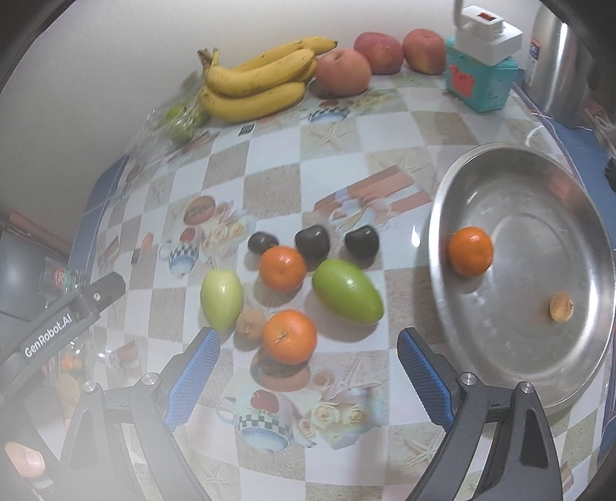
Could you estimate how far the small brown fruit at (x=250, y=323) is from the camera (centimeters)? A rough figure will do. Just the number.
17
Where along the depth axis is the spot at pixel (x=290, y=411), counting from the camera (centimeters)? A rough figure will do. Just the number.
16
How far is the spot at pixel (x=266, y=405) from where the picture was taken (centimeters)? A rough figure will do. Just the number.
17
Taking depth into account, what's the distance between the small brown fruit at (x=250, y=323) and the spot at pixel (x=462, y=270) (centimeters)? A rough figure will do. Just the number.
16
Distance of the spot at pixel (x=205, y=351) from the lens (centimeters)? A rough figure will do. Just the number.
9
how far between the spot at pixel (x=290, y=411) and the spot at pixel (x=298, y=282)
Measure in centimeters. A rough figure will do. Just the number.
10
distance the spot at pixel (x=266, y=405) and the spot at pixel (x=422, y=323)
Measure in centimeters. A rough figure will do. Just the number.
14
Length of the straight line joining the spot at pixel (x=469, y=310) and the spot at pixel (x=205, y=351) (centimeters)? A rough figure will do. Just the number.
17
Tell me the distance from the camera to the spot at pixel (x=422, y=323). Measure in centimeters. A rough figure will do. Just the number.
15
